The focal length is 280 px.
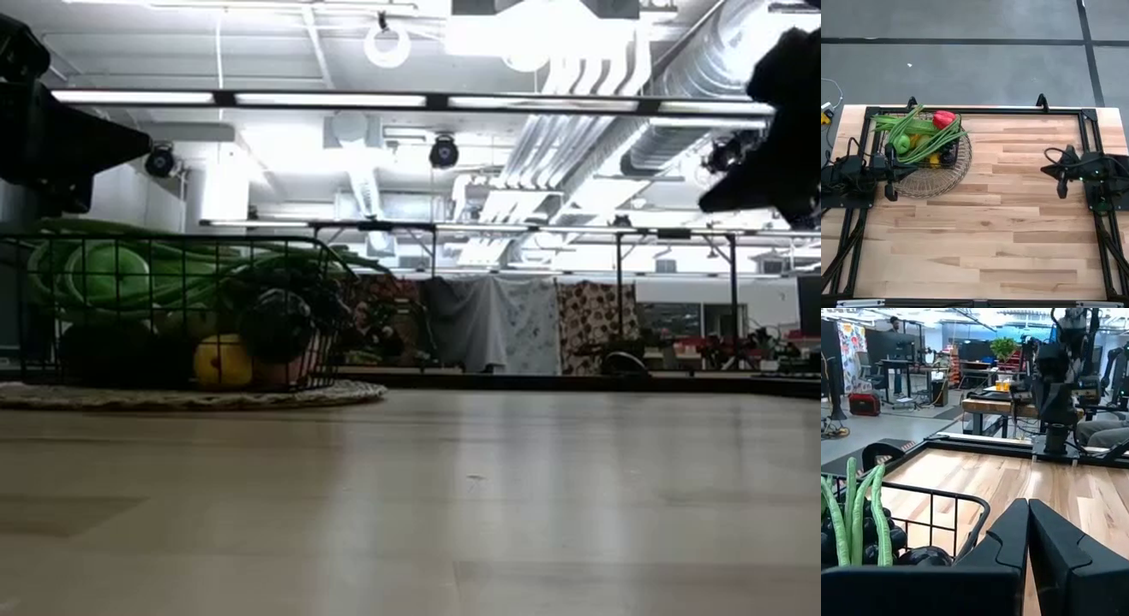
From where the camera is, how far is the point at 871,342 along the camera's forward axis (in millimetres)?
5062

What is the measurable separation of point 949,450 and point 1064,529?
2.369 ft

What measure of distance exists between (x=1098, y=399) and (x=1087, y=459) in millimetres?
220

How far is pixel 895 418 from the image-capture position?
15.965 ft

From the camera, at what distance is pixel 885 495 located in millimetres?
533

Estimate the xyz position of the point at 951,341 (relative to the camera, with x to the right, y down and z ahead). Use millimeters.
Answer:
(-404, -2151, 5005)

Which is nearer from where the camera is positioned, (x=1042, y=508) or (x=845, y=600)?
(x=845, y=600)

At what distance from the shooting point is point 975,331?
16.088 feet

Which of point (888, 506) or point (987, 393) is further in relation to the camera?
point (987, 393)

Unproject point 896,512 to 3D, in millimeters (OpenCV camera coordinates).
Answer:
(-128, 85, 476)

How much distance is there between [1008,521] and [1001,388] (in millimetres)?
2089

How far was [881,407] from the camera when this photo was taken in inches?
217.09

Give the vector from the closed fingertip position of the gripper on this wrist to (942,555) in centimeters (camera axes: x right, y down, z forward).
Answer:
(-5.0, 6.0, 13.2)

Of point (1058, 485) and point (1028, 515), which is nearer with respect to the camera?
point (1028, 515)

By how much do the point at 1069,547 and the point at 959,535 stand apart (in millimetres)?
365

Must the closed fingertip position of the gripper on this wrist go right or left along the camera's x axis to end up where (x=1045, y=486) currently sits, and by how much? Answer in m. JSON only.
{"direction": "right", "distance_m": 0.127}

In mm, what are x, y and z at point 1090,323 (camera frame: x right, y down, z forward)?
(228, -274, 522)

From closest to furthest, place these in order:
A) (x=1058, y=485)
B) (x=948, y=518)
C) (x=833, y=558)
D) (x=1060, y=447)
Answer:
(x=833, y=558), (x=948, y=518), (x=1058, y=485), (x=1060, y=447)

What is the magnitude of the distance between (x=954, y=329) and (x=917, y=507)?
16.732 ft

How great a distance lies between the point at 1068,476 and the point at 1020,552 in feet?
1.96

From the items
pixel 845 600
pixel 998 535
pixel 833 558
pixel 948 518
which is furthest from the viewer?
pixel 948 518

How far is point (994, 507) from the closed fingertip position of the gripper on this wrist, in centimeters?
39.0

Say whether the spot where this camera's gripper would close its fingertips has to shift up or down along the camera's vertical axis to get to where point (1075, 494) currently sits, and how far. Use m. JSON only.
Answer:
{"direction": "down", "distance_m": 0.047}

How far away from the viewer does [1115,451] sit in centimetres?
67.7

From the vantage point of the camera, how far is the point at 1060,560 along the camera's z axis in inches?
2.43

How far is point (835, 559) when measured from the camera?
0.20 metres

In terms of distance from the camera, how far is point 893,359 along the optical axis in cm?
516.5
